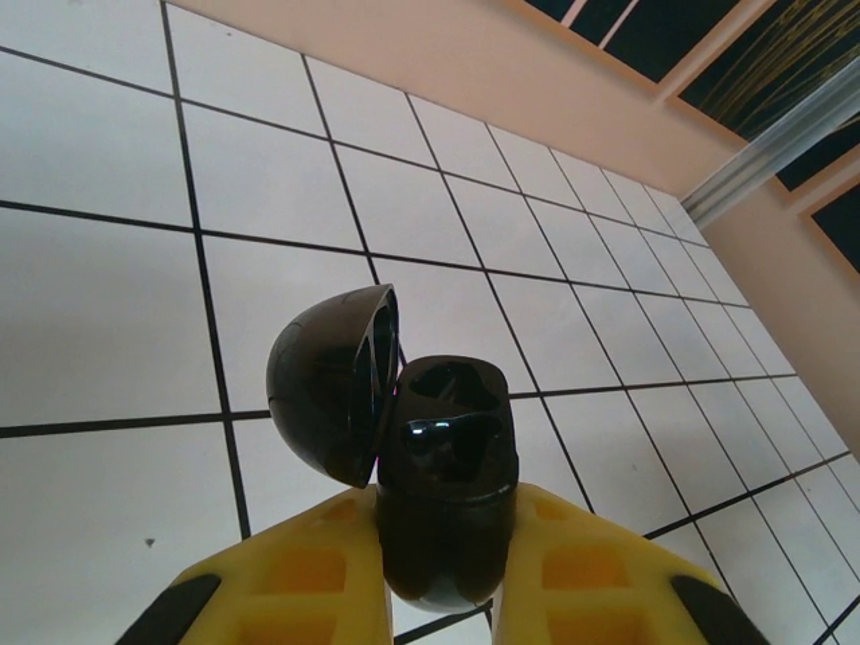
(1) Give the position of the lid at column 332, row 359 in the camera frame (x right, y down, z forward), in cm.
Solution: (-1.3, 0.5, 7.2)
